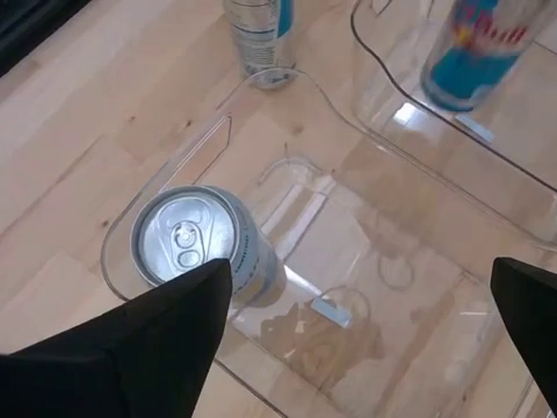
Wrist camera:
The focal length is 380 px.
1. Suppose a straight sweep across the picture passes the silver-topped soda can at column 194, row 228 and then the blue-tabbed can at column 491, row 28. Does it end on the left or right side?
right
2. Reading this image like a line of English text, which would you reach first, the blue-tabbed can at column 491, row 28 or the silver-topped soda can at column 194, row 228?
the silver-topped soda can
